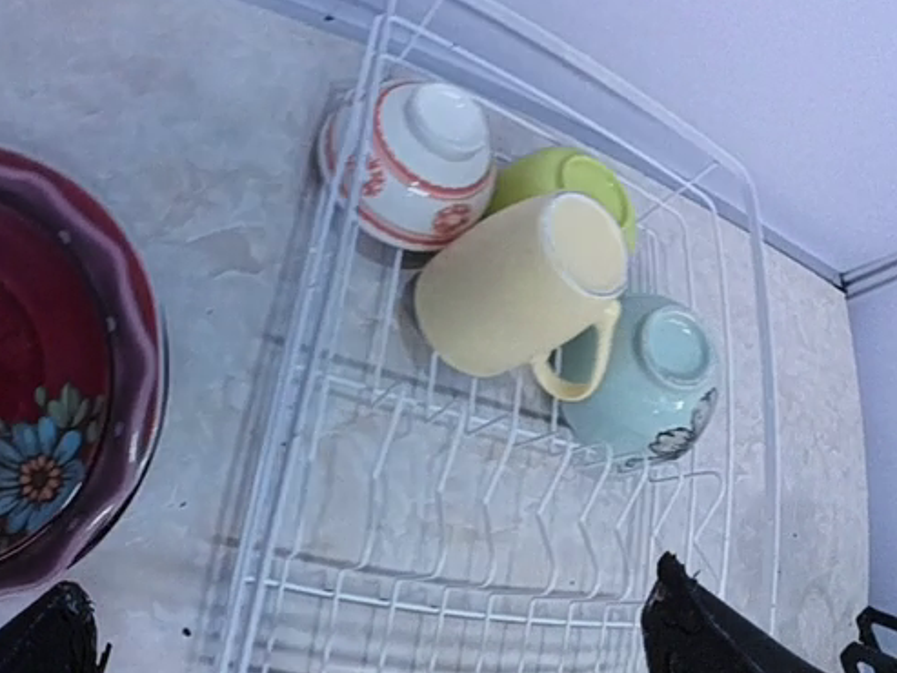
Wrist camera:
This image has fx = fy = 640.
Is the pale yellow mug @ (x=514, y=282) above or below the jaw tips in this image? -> above
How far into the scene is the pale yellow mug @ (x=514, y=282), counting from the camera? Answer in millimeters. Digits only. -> 296
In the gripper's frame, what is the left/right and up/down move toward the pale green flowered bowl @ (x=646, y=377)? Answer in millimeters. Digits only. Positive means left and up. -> (-163, -102)
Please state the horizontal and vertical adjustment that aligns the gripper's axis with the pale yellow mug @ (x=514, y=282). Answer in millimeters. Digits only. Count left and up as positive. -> (-72, -35)
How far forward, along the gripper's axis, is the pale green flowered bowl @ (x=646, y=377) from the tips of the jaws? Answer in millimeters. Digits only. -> 224
